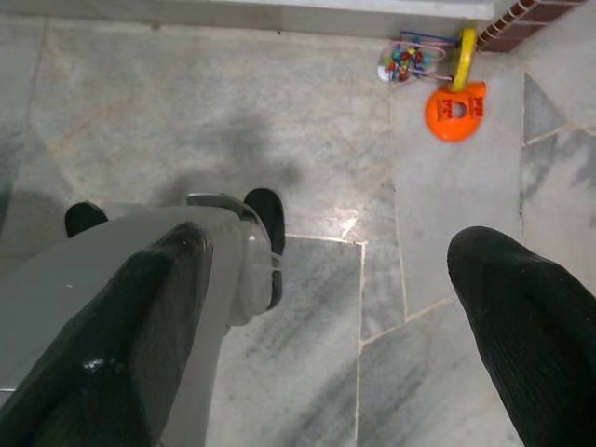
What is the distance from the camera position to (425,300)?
62.6 cm

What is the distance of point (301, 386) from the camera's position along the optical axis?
2.102 feet

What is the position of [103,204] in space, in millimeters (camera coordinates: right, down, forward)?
(-323, -29, 629)

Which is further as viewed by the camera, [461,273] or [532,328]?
[461,273]

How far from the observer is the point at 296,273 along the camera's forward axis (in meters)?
0.628

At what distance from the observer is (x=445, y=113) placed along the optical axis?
585mm

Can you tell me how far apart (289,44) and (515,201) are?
0.448m

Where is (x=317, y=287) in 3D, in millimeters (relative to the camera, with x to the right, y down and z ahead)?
(33, 110, 629)

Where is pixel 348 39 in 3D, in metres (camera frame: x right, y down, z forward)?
(0.082, -0.288, 0.594)

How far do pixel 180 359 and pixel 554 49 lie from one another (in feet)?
2.408

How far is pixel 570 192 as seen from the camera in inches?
24.12

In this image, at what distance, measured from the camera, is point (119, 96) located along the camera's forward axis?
61.5cm

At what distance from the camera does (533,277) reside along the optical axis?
70mm

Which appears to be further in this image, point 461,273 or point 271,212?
point 271,212

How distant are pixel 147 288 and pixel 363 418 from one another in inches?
26.61

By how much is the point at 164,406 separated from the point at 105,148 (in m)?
0.641

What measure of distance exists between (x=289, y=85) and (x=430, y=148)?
0.251m

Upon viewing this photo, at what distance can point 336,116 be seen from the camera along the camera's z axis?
608mm

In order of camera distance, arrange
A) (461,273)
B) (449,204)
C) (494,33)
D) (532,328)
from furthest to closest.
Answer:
(449,204) > (494,33) > (461,273) > (532,328)

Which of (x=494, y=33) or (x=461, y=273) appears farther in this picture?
(x=494, y=33)

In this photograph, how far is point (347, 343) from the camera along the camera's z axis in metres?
0.633

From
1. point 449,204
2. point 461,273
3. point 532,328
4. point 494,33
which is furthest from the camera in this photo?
point 449,204

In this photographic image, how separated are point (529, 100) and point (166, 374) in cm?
69.7
